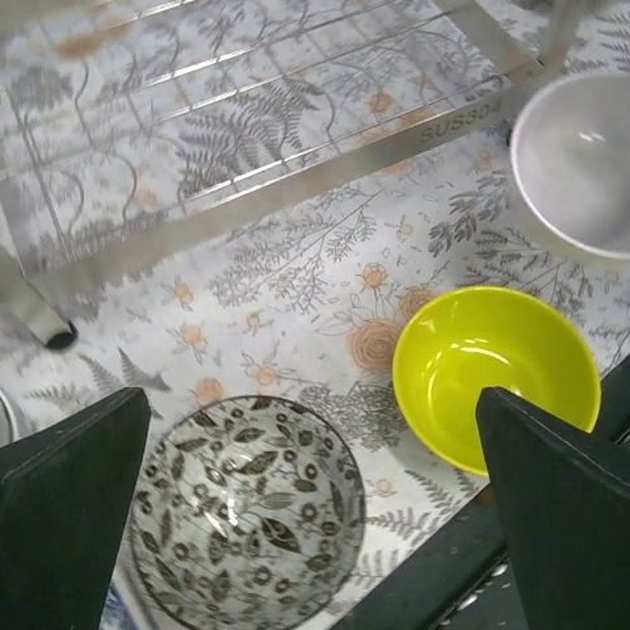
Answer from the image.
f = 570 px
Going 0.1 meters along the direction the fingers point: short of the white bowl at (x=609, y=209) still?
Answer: Yes
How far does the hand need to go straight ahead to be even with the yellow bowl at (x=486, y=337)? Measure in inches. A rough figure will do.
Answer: It's 5 inches.
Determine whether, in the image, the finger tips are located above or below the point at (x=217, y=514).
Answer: The finger tips appear above the point at (x=217, y=514) in the image.
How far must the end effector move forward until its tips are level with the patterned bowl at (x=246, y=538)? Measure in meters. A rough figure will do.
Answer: 0.03 meters in the pointing direction.
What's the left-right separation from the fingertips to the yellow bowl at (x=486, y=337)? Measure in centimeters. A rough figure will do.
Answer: Around 10 centimeters right.
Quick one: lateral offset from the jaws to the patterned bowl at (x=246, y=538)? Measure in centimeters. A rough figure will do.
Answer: Looks like 4 centimeters left.
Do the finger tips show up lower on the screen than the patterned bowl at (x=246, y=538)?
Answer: No.
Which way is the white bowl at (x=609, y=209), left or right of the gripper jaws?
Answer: Right, I think.
